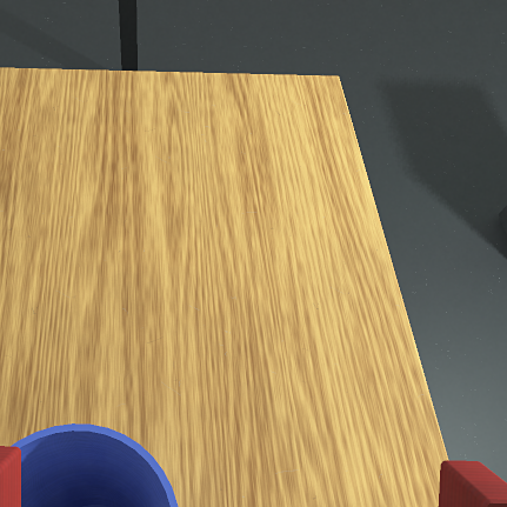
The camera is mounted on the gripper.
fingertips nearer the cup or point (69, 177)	cup
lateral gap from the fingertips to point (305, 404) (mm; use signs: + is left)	-58
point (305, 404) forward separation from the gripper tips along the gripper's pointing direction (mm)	246
